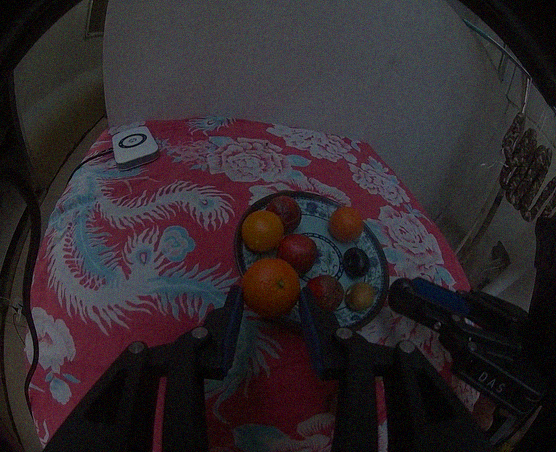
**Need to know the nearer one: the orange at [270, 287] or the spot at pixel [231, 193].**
orange at [270, 287]

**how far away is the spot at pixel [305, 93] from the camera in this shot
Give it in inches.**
12.7

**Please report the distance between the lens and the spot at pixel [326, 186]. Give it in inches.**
10.7

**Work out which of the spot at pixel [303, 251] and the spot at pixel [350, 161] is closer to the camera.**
spot at pixel [303, 251]

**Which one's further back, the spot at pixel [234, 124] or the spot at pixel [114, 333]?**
spot at pixel [234, 124]

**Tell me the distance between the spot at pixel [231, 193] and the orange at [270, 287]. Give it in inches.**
5.6

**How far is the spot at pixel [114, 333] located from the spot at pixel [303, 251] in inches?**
6.1

